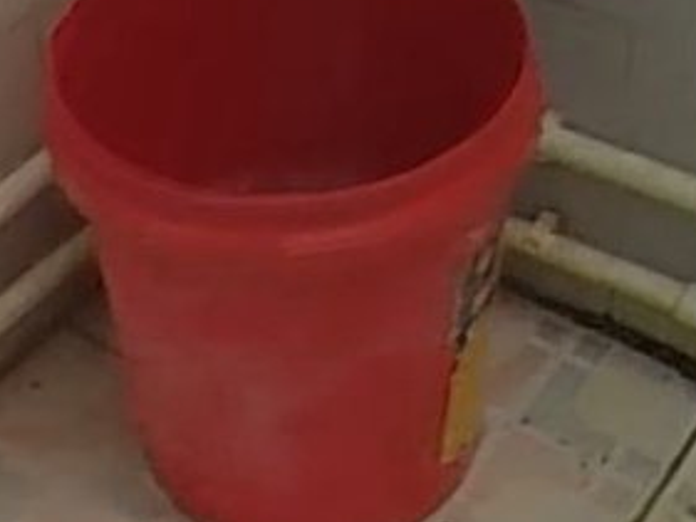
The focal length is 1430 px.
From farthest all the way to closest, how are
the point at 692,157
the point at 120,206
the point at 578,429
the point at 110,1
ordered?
the point at 578,429, the point at 692,157, the point at 110,1, the point at 120,206

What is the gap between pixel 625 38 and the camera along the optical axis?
3.234 feet

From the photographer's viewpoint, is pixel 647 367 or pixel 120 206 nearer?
pixel 120 206

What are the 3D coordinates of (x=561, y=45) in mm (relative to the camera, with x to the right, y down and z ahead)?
(148, -150, 996)

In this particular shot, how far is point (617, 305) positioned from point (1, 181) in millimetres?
475

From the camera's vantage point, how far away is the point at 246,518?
99.1cm

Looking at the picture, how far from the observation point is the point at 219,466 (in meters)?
0.94

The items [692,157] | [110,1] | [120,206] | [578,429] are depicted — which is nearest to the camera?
[120,206]

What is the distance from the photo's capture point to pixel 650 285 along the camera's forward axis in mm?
1078

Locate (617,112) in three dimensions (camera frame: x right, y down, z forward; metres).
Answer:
(0.189, -0.104, 1.006)

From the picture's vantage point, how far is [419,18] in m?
0.93

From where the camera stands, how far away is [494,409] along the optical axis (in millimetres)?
1098

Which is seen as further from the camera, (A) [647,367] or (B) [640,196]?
(A) [647,367]

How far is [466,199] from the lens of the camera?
2.694ft

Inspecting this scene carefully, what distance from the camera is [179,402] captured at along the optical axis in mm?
894

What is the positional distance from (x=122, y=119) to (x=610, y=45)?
33.9cm

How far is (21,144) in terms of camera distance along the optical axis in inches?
39.22

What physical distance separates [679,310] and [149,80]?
1.433ft

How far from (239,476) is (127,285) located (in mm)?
177

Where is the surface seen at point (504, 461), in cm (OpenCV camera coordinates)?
(11.6, 14.9, 107.5)

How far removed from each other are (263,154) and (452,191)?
0.591 feet

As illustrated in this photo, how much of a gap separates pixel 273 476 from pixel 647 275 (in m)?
0.33

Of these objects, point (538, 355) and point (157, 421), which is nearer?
point (157, 421)
